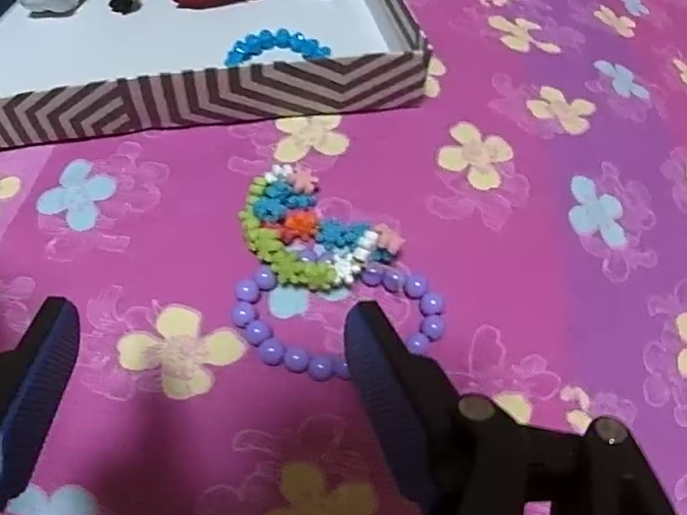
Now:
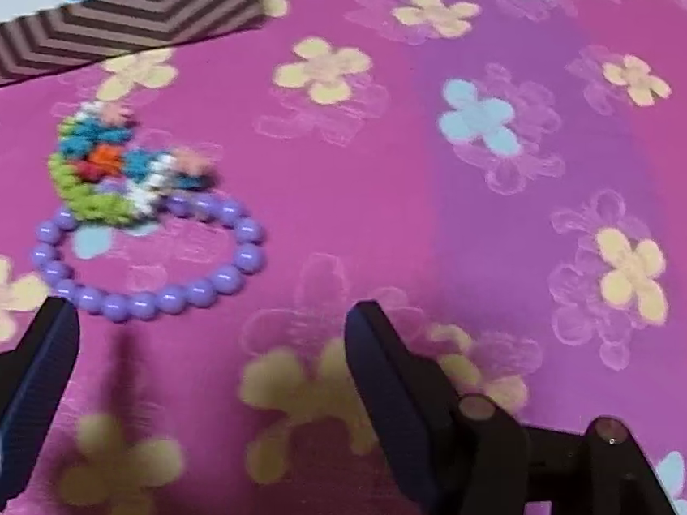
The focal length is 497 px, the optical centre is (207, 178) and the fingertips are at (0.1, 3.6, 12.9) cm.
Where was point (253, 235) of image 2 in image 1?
[437, 308]
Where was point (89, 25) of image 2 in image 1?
[273, 86]
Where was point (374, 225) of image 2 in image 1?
[524, 303]
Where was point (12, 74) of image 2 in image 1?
[182, 119]
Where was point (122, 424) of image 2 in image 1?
[323, 470]
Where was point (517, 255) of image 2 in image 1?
[622, 332]
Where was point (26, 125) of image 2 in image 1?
[202, 176]
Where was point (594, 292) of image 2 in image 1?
[673, 365]
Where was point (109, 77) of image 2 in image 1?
[284, 137]
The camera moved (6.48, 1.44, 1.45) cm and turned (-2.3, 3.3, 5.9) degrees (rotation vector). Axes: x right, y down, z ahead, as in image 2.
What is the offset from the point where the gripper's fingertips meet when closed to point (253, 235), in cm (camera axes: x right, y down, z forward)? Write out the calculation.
Match in image 1: (437, 308)
Lens distortion: too large to triangulate
Estimated depth ≈ 15.7 cm
Right of the camera = (x - centre x) × depth / focal length = (253 - 207) × 15.7 / 497 = 1.5 cm
Down from the camera = (y - centre y) × depth / focal length = (235 - 178) × 15.7 / 497 = 1.8 cm
Offset = (right, down, depth) - fingertips = (1.5, 1.8, 15.7) - (0.1, 3.6, 12.9) = (1.4, -1.8, 2.8) cm
Between the fingers? no
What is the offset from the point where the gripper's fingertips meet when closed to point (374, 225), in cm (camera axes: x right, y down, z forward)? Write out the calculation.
Match in image 1: (524, 303)
Lens distortion: too large to triangulate
Estimated depth ≈ 15.9 cm
Right of the camera ≈ 5.6 cm
Down from the camera ≈ 1.6 cm
Offset = (right, down, depth) - fingertips = (5.6, 1.6, 15.9) - (0.1, 3.6, 12.9) = (5.5, -2.0, 3.0) cm
Between the fingers? no
